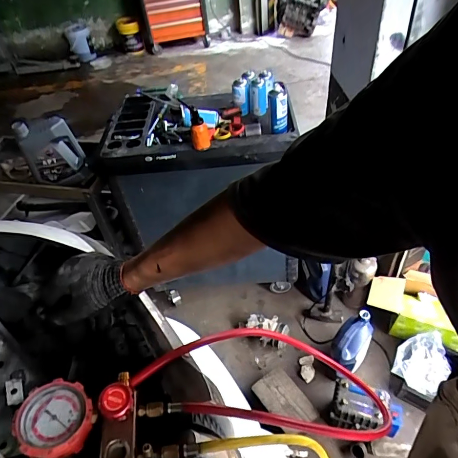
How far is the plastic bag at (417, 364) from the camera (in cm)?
131.5
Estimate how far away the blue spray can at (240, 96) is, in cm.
105.4
